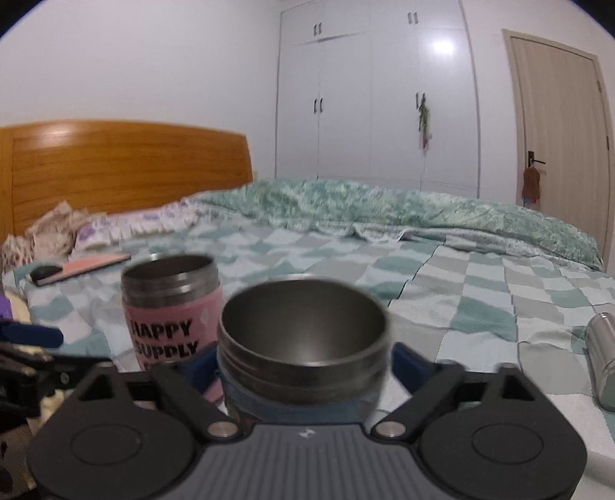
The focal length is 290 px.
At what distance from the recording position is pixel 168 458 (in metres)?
0.04

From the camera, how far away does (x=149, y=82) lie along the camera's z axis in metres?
1.22

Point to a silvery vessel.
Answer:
[604, 358]

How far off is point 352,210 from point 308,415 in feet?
3.43

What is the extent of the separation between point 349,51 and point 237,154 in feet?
4.32

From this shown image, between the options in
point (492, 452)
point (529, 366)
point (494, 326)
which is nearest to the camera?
point (492, 452)

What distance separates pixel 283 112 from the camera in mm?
2305

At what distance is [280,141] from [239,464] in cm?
269.7

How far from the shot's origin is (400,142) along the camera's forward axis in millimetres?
1911

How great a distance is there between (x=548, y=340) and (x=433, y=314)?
179 millimetres

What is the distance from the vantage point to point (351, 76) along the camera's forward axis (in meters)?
1.91

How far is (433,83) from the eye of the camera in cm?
163.8

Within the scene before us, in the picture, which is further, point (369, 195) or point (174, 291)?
point (369, 195)

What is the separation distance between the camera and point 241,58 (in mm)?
1791

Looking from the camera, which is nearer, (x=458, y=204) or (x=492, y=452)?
(x=492, y=452)

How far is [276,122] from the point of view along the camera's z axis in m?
2.36

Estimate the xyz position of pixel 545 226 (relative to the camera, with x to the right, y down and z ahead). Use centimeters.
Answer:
(80.0, -17.3, 71.7)

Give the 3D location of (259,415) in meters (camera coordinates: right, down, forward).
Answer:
(-0.019, 0.052, 0.098)
